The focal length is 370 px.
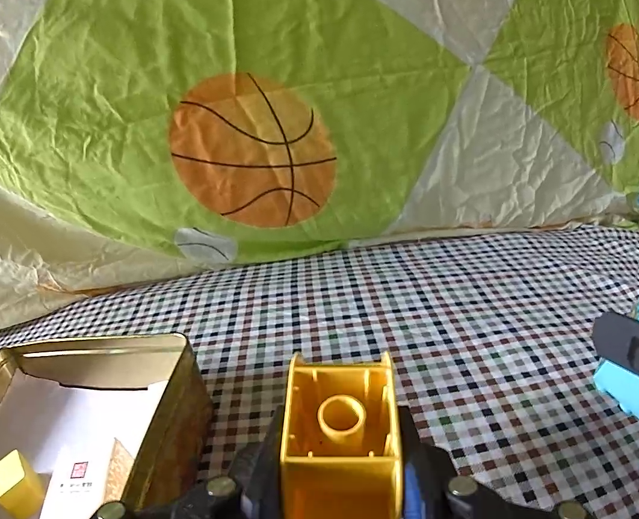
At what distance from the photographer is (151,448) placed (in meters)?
0.131

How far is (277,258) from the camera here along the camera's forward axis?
40.7 cm

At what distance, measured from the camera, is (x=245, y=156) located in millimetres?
336

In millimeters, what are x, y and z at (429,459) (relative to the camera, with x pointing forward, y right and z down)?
(80, 28, 50)

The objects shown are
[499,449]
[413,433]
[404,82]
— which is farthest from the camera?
[404,82]

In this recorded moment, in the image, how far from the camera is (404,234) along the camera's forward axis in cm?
40.9

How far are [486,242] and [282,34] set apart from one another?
0.320 meters

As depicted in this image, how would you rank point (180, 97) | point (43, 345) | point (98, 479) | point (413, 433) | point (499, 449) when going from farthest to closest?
1. point (180, 97)
2. point (43, 345)
3. point (499, 449)
4. point (98, 479)
5. point (413, 433)

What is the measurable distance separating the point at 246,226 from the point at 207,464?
0.243 meters

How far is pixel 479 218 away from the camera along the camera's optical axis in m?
0.414

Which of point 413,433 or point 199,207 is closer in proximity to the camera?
point 413,433

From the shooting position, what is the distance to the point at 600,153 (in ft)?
1.294

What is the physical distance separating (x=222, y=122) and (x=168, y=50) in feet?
0.304

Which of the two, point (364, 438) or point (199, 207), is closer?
point (364, 438)

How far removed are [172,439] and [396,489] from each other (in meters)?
0.118

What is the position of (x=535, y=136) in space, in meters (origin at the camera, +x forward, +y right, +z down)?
(0.376, 0.256, -0.161)

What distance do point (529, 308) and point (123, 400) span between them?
0.332m

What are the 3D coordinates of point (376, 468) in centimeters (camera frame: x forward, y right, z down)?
(8.3, 1.4, 5.4)

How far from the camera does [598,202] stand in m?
0.420

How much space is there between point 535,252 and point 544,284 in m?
0.074

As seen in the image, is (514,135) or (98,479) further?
(514,135)

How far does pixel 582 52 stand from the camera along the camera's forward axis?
33.8cm

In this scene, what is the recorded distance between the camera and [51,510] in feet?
0.359
